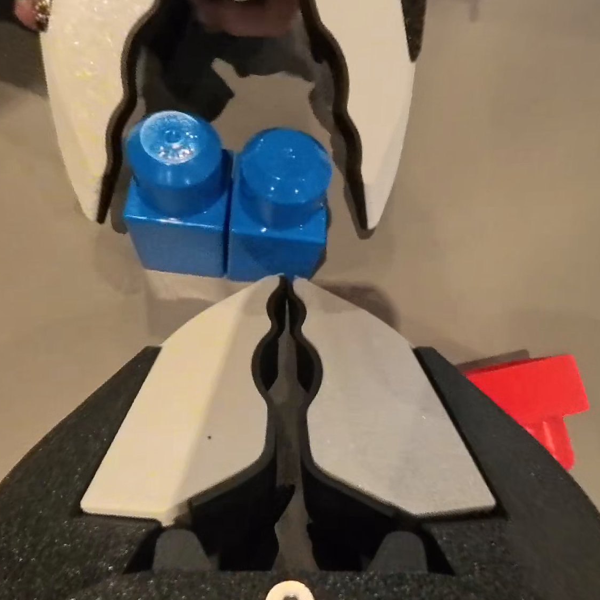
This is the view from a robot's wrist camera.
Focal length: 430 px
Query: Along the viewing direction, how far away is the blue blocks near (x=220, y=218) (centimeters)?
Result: Roughly 13.4cm from the viewpoint.
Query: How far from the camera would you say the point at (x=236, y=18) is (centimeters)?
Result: 17.7cm, roughly.
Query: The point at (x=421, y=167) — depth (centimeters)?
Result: Looks like 20.5cm.
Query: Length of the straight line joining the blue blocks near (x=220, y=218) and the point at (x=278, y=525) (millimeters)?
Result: Around 103mm, point to point.
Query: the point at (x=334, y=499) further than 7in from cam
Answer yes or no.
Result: No
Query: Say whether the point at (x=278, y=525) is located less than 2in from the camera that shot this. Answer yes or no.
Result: No
